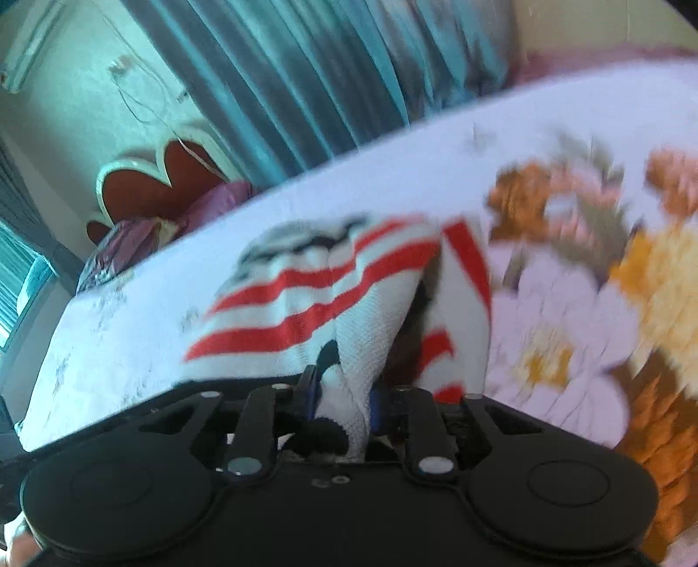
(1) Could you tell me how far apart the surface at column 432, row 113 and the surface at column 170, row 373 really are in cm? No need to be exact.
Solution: 138
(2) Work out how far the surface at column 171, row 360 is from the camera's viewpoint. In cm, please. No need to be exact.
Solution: 34
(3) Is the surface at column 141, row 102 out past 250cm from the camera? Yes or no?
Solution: No
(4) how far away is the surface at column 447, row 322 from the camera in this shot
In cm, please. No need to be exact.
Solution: 17
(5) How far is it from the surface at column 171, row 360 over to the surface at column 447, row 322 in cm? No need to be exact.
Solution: 32
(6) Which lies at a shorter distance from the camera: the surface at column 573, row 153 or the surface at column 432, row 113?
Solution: surface at column 573, row 153
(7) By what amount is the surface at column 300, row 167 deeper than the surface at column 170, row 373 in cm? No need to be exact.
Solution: 119
